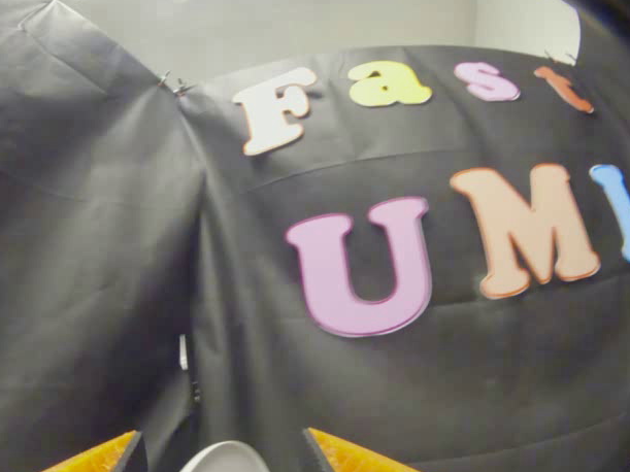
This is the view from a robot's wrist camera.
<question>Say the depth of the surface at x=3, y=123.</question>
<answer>I'd say 0.340 meters.</answer>
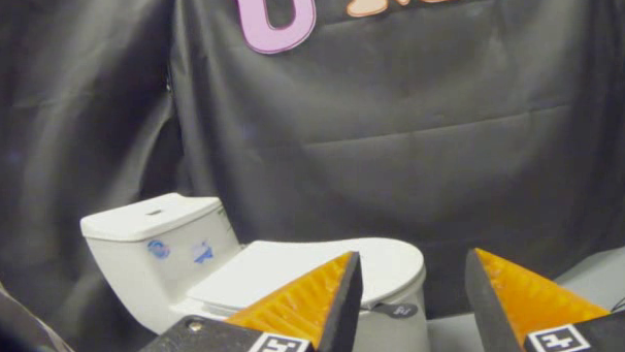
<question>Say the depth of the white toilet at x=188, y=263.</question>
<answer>I'd say 0.624 meters.</answer>
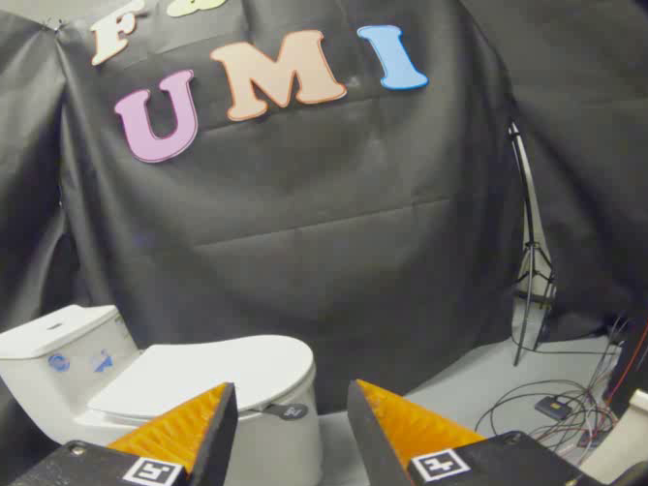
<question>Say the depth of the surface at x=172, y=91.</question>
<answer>I'd say 0.777 meters.</answer>
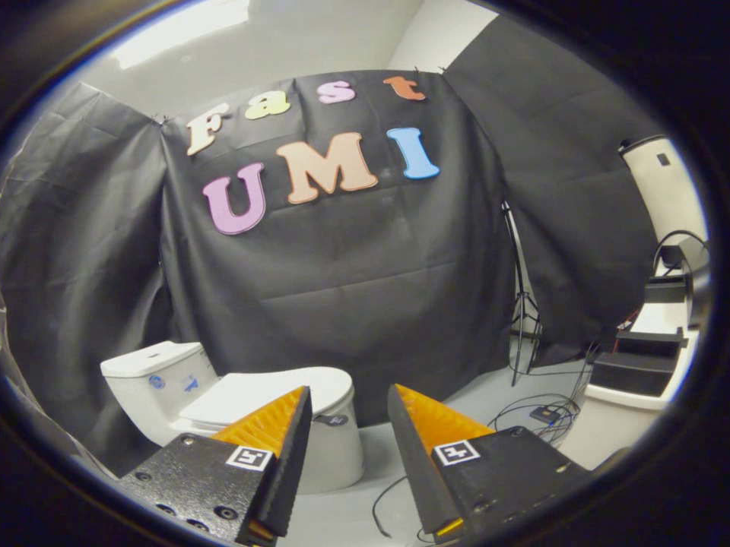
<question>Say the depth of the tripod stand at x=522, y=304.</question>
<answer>I'd say 0.936 meters.</answer>
